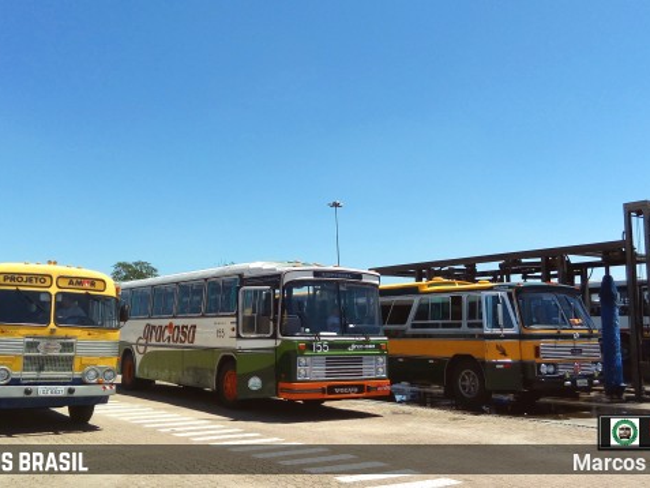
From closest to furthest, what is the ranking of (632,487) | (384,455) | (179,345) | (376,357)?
(632,487), (384,455), (376,357), (179,345)

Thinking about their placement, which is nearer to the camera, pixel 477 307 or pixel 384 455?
pixel 384 455

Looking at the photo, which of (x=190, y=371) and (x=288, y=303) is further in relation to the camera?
(x=190, y=371)

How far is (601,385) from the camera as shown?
20737 millimetres

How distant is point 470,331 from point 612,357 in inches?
160

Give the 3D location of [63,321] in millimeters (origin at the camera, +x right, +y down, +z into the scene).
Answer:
(-4407, 1298, 12283)

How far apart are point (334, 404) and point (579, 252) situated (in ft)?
27.5

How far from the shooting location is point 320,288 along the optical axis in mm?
15133

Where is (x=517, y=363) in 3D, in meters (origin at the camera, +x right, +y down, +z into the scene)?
(4.28, 2.66, 16.36)

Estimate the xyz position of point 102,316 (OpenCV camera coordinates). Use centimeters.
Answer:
(-389, 128, 1279)

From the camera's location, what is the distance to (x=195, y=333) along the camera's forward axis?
17469 millimetres

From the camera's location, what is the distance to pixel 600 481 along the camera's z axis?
28.4 feet

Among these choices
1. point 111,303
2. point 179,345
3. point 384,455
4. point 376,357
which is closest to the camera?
point 384,455

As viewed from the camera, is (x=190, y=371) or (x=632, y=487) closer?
(x=632, y=487)

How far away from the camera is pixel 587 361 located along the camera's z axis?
663 inches

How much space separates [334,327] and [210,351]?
10.9 ft

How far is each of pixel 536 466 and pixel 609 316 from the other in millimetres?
10690

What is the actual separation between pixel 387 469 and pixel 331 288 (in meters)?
6.29

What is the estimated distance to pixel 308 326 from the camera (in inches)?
580

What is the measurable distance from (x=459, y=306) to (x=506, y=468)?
333 inches

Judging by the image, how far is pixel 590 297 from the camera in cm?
2826

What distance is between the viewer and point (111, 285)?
13156 millimetres

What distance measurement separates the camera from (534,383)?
1619 cm
